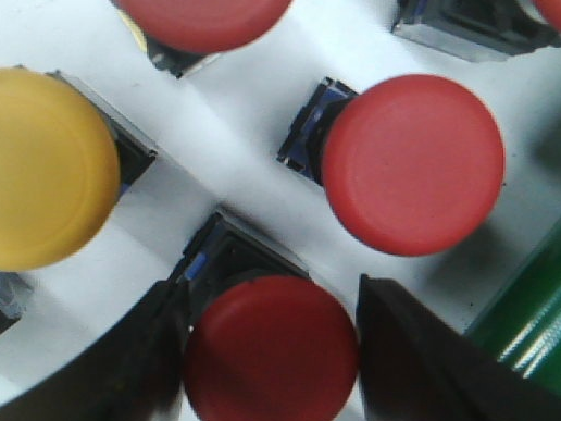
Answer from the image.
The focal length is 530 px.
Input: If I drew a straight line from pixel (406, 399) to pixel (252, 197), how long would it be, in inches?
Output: 4.0 inches
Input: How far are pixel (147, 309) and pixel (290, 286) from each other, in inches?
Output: 1.2 inches
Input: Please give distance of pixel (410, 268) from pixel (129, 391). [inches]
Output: 5.5 inches
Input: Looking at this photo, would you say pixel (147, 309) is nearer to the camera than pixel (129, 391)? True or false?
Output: False
